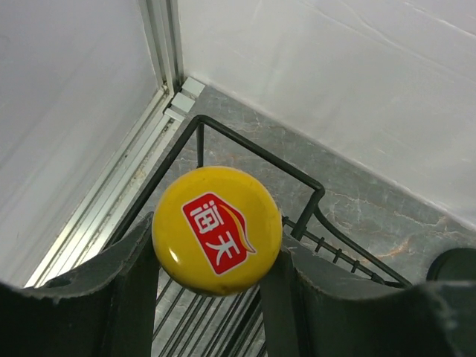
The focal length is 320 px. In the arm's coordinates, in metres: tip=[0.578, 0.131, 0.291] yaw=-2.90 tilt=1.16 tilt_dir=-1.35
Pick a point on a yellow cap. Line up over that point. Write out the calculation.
Yellow cap: pixel (216, 229)
Spot straight below the gripper: (209, 220)
Gap right in the picture ~ 0.001 m
Gap up in the picture ~ -0.010 m
Picture right, in the arm's axes = (cos(yaw), sin(yaw)) = (cos(-2.90), sin(-2.90)) = (-0.971, -0.239)
Picture up, in the arm's axes = (-sin(yaw), cos(yaw)) = (0.239, -0.971)
Move = gap right * picture right + gap up * picture up = 0.001 * (-0.971, -0.239) + (-0.010) * (0.239, -0.971) = (-0.003, 0.009) m
New position = tip + move = (0.578, 0.131) + (-0.003, 0.009) = (0.575, 0.140) m
Length of the move = sqrt((-0.003)**2 + 0.009**2) = 0.009 m
Lined up to begin with (within 0.02 m)? 0.009 < 0.02, so yes
